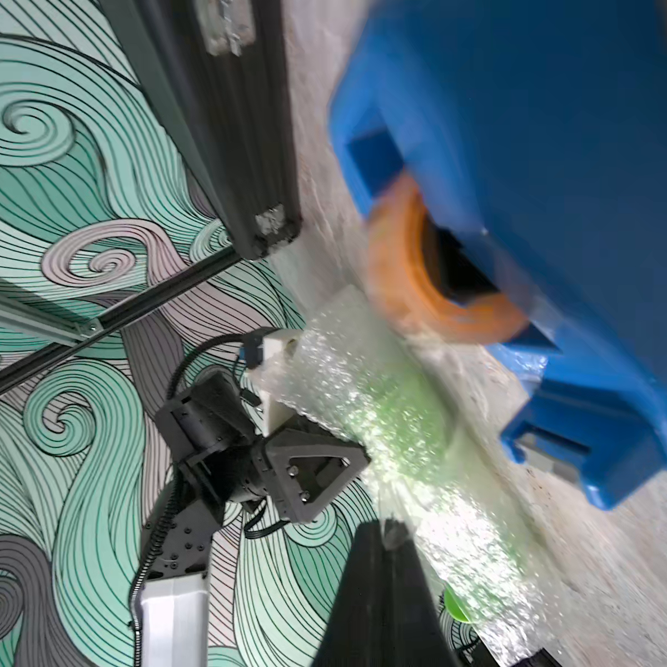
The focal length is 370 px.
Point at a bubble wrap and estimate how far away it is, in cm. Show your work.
Pixel: (348, 376)
Edges: (303, 332), (554, 618)
Apparent size = sqrt((554 - 303)**2 + (618 - 332)**2) = 381 px
Actual size ~ 24.7 cm
Depth = focal length * actual size / apparent size = 370 * 24.7 / 381 = 24.0 cm
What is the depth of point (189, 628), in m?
0.344
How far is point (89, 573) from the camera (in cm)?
65.5
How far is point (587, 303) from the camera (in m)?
0.065
